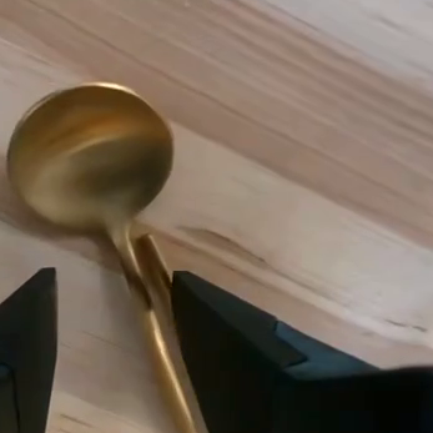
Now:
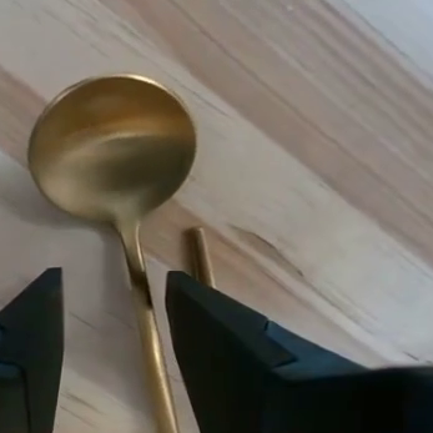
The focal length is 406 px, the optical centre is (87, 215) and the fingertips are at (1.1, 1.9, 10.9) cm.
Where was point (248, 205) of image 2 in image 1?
[197, 204]
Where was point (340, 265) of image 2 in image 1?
[302, 246]
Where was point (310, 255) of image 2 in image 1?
[268, 241]
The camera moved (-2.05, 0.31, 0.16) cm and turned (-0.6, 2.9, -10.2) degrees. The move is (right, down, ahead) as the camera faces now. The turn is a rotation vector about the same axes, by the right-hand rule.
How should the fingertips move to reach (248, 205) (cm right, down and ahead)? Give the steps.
Match in image 1: (197, 204)
Lens distortion: small
Corrected for the turn = (197, 204) rotated by (0.6, -2.9, 10.2) degrees = (176, 218)
Disparity in x = 176 − 248 = -72 px
Pixels from centre = 176 − 87 = 89 px
Depth = (focal length × move right − pixels from centre × move ahead) / disparity = (406 × (-2.05) − 89 × 0.16) / (-72) = (-832.3 − 14.24) / (-72) = -846.54 / (-72) = 11.8 cm
Right of the camera = (x − centre x) × depth / focal length = (248 − 87) × 11.8 / 406 = 4.7 cm
Down from the camera = (y − centre y) × depth / focal length = (205 − 215) × 11.8 / 406 = -0.3 cm
From the fingertips = (right, down, depth) − fingertips = (4.7, -0.3, 11.8) − (1.1, 1.9, 10.9) = (3.6, -2.2, 0.9) cm
Between the fingers? no
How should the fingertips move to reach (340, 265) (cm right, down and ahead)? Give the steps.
Match in image 1: (302, 246)
Lens distortion: small
Corrected for the turn = (302, 246) rotated by (0.6, -2.9, 10.2) degrees = (268, 276)
Disparity in x = 268 − 340 = -72 px
Pixels from centre = 268 − 87 = 181 px
Depth = (focal length × move right − pixels from centre × move ahead) / disparity = (406 × (-2.05) − 181 × 0.16) / (-72) = (-832.3 − 28.96) / (-72) = -861.26 / (-72) = 12.0 cm
Right of the camera = (x − centre x) × depth / focal length = (340 − 87) × 12.0 / 406 = 7.5 cm
Down from the camera = (y − centre y) × depth / focal length = (265 − 215) × 12.0 / 406 = 1.5 cm
From the fingertips = (right, down, depth) − fingertips = (7.5, 1.5, 12.0) − (1.1, 1.9, 10.9) = (6.4, -0.4, 1.1) cm
Between the fingers? no
